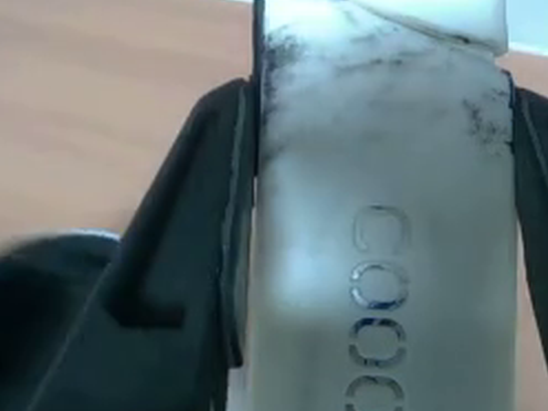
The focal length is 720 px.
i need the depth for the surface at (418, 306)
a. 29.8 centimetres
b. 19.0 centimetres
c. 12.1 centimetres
c
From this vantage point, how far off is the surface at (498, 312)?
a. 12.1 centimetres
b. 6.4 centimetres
a
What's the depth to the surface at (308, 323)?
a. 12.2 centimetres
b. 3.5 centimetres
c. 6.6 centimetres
a
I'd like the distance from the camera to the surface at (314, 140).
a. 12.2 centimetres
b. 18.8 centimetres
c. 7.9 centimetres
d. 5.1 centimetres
a
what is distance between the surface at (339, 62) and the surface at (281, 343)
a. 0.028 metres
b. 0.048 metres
b
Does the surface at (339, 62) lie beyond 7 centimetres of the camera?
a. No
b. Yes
b
